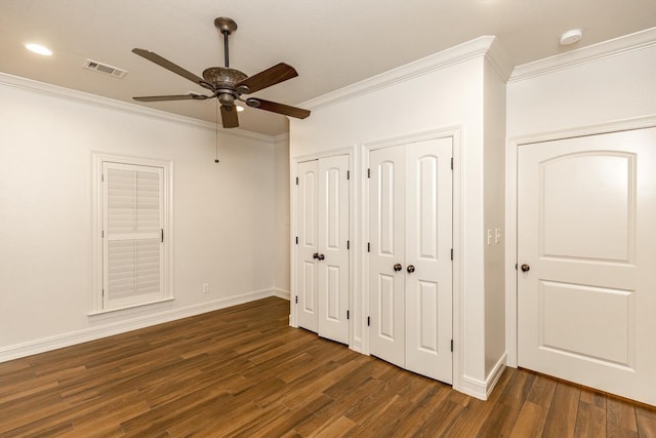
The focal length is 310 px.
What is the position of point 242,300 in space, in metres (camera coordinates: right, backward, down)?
(-1.36, -4.86, 1.29)

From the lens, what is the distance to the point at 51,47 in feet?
7.95

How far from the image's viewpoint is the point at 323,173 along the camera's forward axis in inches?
137

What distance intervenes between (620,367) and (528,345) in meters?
0.60

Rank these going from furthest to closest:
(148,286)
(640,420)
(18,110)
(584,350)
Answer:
(148,286), (18,110), (584,350), (640,420)

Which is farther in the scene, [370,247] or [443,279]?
[370,247]

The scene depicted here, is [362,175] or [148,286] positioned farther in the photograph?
[148,286]

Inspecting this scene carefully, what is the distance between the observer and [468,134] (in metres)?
2.40

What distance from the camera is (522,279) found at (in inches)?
110

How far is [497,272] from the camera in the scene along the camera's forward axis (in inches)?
105

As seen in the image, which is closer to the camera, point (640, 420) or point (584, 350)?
point (640, 420)

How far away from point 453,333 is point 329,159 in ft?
6.91

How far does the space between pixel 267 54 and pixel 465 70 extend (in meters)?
1.60

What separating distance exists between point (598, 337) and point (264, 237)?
14.2ft

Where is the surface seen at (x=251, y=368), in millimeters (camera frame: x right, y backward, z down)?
(-704, -2812, 1379)

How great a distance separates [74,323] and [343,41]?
3966 mm

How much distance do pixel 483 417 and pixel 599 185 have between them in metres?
2.00

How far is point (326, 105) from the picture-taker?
343 centimetres

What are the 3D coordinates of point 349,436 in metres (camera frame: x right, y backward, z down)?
(0.13, -1.95, 1.39)

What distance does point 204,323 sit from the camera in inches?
156

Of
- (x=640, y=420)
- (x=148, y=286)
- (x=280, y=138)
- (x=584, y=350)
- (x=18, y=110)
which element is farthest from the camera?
(x=280, y=138)

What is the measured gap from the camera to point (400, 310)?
2818 mm

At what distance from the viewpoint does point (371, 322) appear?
3.05 metres
